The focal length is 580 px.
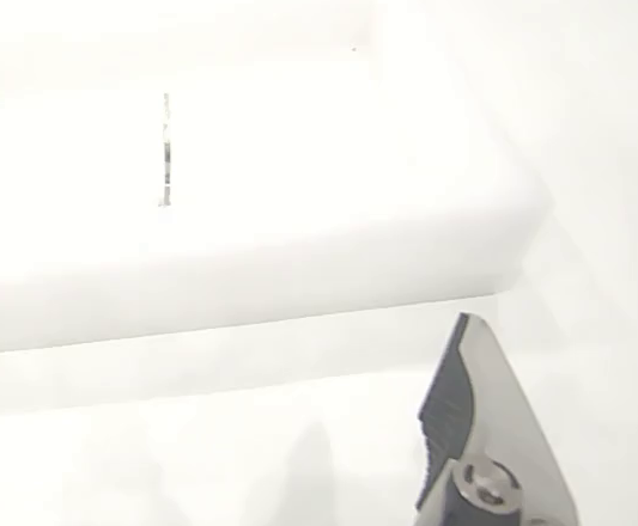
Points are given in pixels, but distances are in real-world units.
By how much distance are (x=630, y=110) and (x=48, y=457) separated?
29.4 cm

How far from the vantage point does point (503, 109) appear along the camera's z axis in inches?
11.61

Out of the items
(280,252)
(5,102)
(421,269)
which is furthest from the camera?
(5,102)

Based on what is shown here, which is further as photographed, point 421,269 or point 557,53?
point 557,53

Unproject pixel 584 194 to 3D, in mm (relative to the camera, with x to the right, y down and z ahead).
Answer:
(106, -28, 267)

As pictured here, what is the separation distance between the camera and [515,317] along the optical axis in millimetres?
227

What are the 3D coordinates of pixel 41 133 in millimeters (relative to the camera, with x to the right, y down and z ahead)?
(-126, -61, 245)

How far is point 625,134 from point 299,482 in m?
0.22

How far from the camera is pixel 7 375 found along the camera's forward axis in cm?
19.0

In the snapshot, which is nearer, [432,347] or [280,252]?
[280,252]

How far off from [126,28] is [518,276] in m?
0.20

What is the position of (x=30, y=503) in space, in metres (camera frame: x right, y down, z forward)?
(-0.091, 0.079, 0.167)

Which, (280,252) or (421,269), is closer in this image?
(280,252)

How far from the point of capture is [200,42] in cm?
26.9

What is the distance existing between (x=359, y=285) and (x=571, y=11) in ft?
0.76

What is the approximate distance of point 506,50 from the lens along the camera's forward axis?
324 mm

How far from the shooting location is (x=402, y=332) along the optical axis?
21.9 centimetres

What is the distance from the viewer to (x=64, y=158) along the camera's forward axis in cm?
23.8

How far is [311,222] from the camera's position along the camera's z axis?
0.610 feet

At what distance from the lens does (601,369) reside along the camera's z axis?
21.8 cm

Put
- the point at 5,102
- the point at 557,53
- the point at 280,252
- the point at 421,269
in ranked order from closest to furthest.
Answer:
the point at 280,252 < the point at 421,269 < the point at 5,102 < the point at 557,53

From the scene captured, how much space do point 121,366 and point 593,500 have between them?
0.510ft
